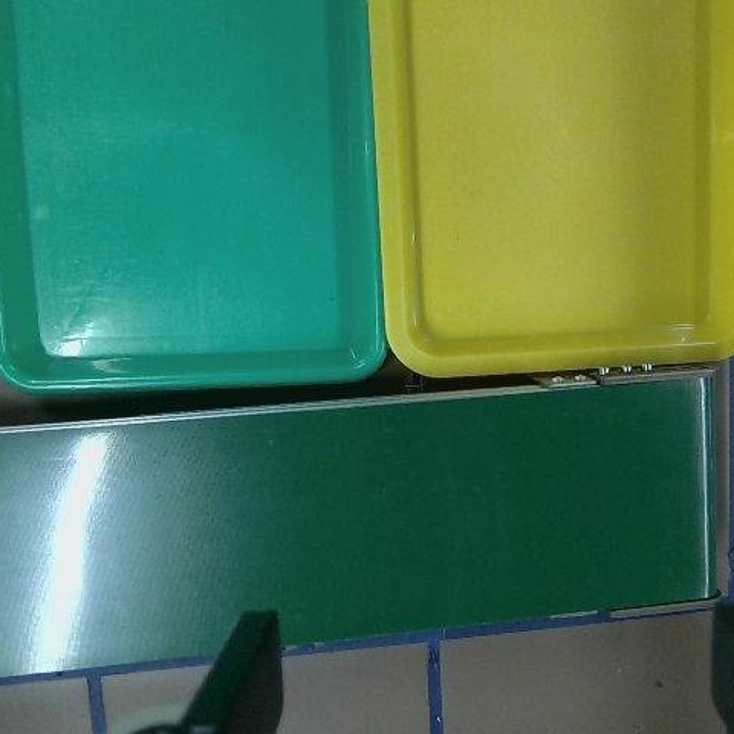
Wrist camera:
How much farther forward along the approach axis is the green tray located at column 176, row 149 than the fingertips? Tell me briefly. Answer: Close to 0.325 m.
In this wrist-cam shot, is the green tray located at column 176, row 149 on the left or the right side of the fingers? Tell me briefly. Answer: The green tray located at column 176, row 149? left.
